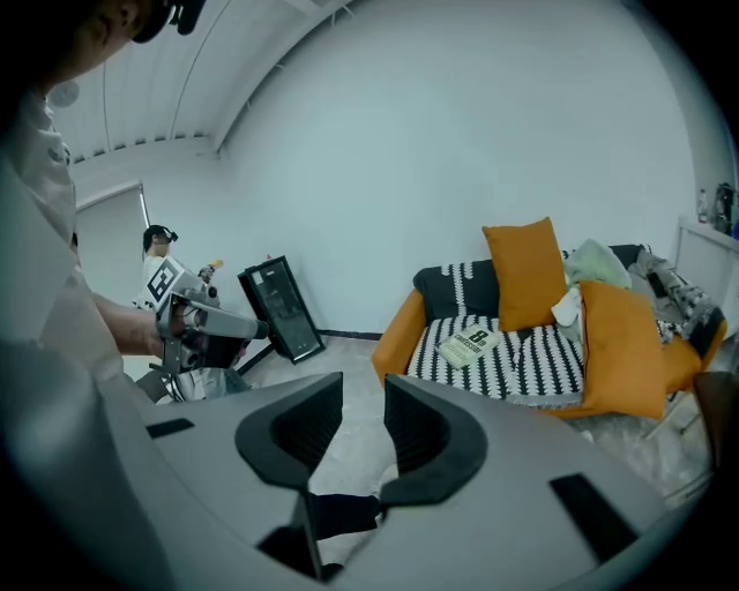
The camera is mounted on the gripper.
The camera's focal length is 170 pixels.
Camera distance of the spot at pixel (271, 352)? Measure in mm.
Answer:
1975 mm
Are the camera and the book @ (472, 345) separated by more than 2000 mm? Reply YES or NO.
Answer:
NO
Tell me which of the spot at pixel (519, 291) and the spot at pixel (482, 271) sits nearer to the lens.
Answer:
the spot at pixel (519, 291)
What's the depth of the spot at pixel (398, 285) in this frame? Measure in mm.
Answer:
1231 mm
Out of the spot at pixel (454, 206) and the spot at pixel (278, 318), which is closer in?
Answer:
the spot at pixel (454, 206)
